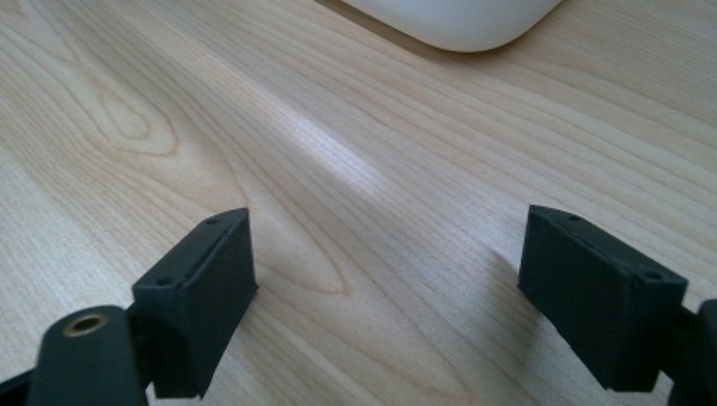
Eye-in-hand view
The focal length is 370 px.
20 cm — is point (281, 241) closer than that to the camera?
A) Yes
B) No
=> A
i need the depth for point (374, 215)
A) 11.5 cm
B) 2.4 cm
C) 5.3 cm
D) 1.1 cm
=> A
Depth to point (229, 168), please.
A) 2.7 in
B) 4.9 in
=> B
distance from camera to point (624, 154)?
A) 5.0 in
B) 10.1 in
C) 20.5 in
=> A
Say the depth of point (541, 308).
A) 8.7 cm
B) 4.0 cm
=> A
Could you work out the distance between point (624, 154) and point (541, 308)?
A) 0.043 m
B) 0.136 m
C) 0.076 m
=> C
